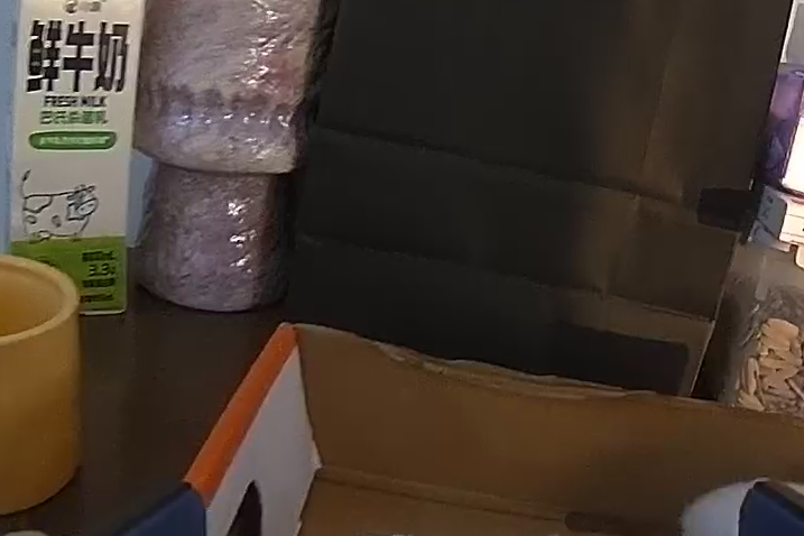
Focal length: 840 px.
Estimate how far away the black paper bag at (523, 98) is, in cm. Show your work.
Physical size ≈ 25.5 cm
Edges: (325, 58), (763, 147)
Size in the image = √((763 − 325)² + (147 − 58)²) = 447 px
Distance from the camera = focal length × physical size / size in the image = 840 × 25.5 / 447 = 47.9 cm
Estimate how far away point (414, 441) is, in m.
0.35
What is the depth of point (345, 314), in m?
0.50
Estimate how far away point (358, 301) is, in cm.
50.1
